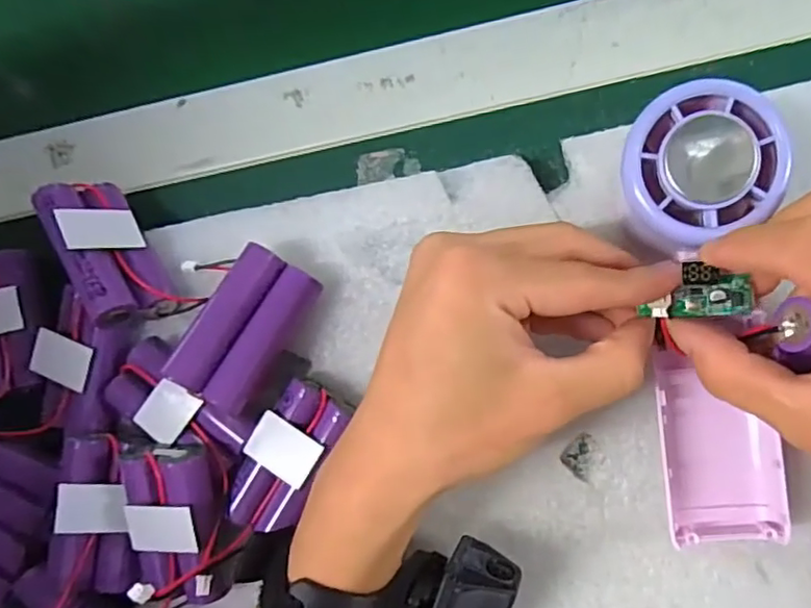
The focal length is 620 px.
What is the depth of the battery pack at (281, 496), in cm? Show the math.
Endpoints: (315, 381), (241, 528)
Physical size ≈ 7.0 cm
Apparent size = √((315 − 241)² + (528 − 381)²) = 165 px
Depth = focal length × physical size ÷ apparent size = 620 × 7.0 ÷ 165 = 26.3 cm
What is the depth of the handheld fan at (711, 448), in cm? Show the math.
Endpoints: (705, 79), (705, 541)
Physical size ≈ 16.7 cm
Apparent size = 541 − 79 = 462 px
Depth = focal length × physical size ÷ apparent size = 620 × 16.7 ÷ 462 = 22.4 cm
